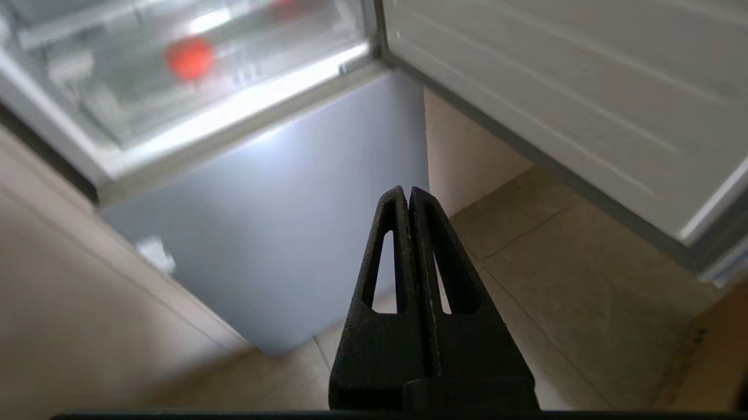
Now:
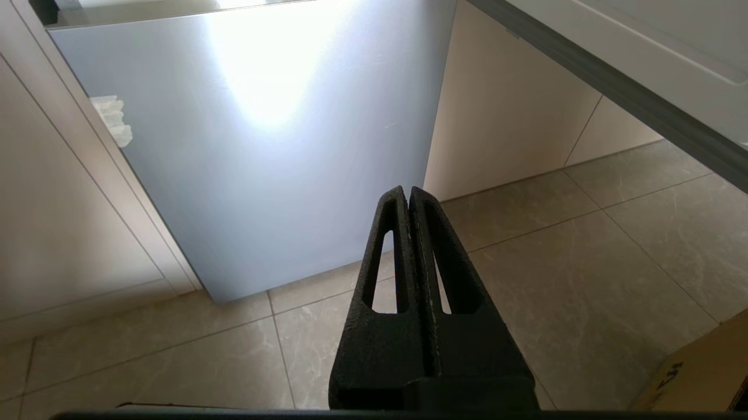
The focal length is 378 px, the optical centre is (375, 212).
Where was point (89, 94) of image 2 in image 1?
[135, 245]
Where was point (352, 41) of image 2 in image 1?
[339, 130]
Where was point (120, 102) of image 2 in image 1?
[160, 244]
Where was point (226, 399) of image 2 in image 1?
out of view
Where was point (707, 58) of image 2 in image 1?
[633, 174]
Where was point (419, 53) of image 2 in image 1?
[400, 117]
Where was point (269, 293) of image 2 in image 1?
[315, 338]
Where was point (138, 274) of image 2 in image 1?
[200, 350]
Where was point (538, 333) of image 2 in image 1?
[567, 322]
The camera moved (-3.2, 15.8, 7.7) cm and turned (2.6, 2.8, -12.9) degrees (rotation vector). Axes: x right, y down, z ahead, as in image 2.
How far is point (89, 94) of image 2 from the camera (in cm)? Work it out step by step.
In image 1: (135, 245)
Lens distortion: small
Corrected for the turn = (135, 245) rotated by (-2.6, -2.8, 12.9) degrees = (105, 205)
Parallax in y = 205 - 94 = 111 px
Pixels from centre = 205 - 212 = -7 px
Depth = (focal length · move down - pixels from centre · move ahead) / parallax = (378 · 15.8 - (-7) · 7.7) / 111 = (5972.4 - (-53.9)) / 111 = 6026.3 / 111 = 54.3 cm
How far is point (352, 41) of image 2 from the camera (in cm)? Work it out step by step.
In image 1: (339, 130)
Lens distortion: small
Corrected for the turn = (339, 130) rotated by (-2.6, -2.8, 12.9) degrees = (338, 139)
Parallax in y = 139 - 41 = 98 px
Pixels from centre = 139 - 212 = -73 px
Depth = (focal length · move down - pixels from centre · move ahead) / parallax = (378 · 15.8 - (-73) · 7.7) / 98 = (5972.4 - (-562.1)) / 98 = 6534.5 / 98 = 66.7 cm
